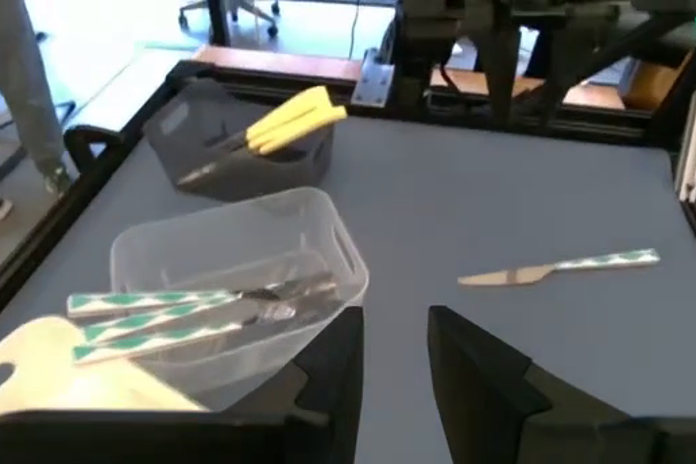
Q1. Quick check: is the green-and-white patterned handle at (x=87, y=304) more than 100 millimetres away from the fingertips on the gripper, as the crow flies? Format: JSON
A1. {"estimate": true}

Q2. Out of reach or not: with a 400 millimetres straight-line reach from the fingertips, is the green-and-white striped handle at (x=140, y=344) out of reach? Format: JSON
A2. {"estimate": false}

